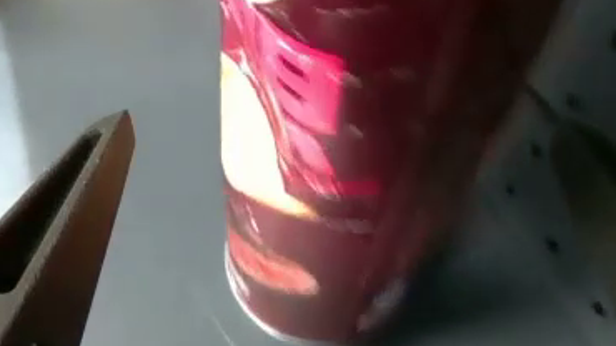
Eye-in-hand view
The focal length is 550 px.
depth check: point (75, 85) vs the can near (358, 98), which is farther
I'd go with point (75, 85).

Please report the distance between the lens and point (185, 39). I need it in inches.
Its depth is about 10.3 inches.

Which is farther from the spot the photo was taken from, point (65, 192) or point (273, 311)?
That would be point (273, 311).

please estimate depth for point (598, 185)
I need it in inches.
Depth: 4.0 inches.

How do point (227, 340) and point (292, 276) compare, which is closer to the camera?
It's point (292, 276).

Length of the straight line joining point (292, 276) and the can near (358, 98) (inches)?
Straight line: 2.8 inches.

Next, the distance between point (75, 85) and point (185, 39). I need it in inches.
2.2 inches

